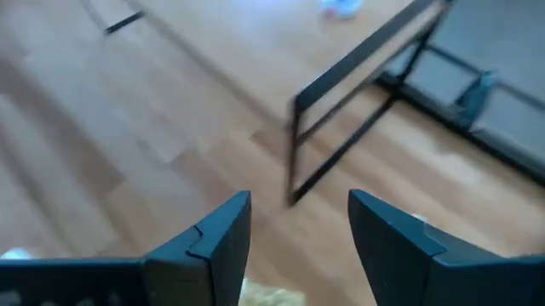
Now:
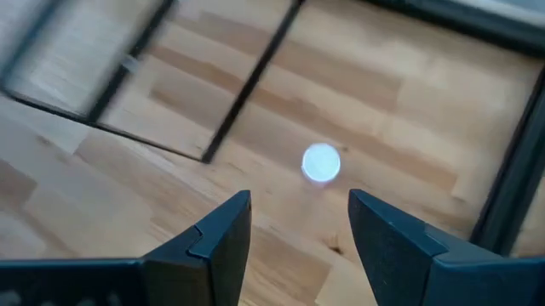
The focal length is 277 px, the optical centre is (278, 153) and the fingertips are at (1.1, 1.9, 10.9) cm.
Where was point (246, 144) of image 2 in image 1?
[328, 200]
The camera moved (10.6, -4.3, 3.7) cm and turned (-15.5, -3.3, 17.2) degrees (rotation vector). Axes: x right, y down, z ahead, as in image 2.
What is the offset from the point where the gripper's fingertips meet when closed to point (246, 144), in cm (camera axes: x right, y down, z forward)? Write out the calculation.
In image 1: (328, 200)
Lens distortion: small
With the camera's turn undone = (328, 200) rotated by (15.5, 3.3, -17.2) degrees = (345, 106)
Disparity in x = 345 - 246 = 99 px
Pixels from centre = 345 - 278 = 67 px
Depth = (focal length · move right - pixels from centre · move ahead) / disparity = (277 · 10.6 - 67 · 3.7) / 99 = (2936.2 - 247.9) / 99 = 2688.3 / 99 = 27.2 cm
Right of the camera = (x - centre x) · depth / focal length = (246 - 278) · 27.2 / 277 = -3.1 cm
Down from the camera = (y - centre y) · depth / focal length = (144 - 153) · 27.2 / 277 = -0.9 cm
From the fingertips = (right, down, depth) - fingertips = (-3.1, -0.9, 27.2) - (1.1, 1.9, 10.9) = (-4.2, -2.8, 16.3) cm
Is that point where the fingertips would close? no
